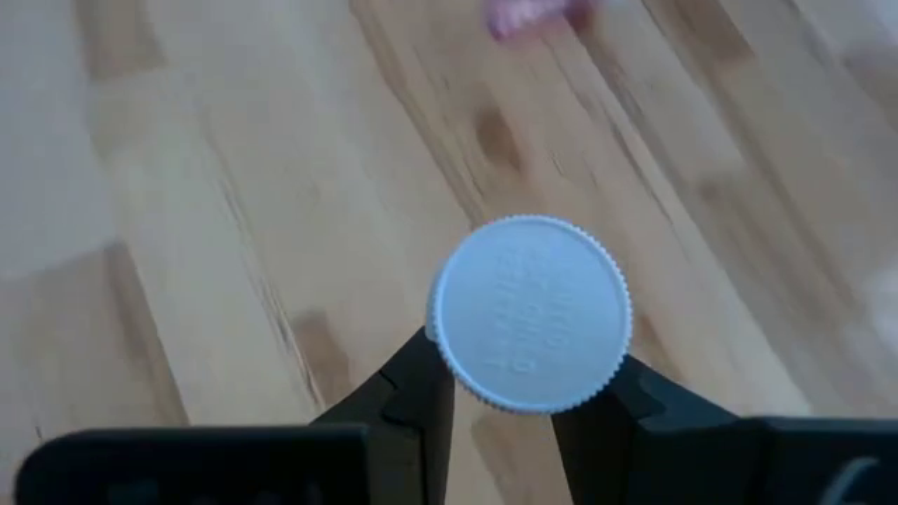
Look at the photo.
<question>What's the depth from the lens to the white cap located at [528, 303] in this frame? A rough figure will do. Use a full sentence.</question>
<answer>Measured from the camera, the white cap located at [528, 303] is 6 centimeters away.</answer>
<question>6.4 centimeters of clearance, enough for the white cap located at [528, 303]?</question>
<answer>yep</answer>
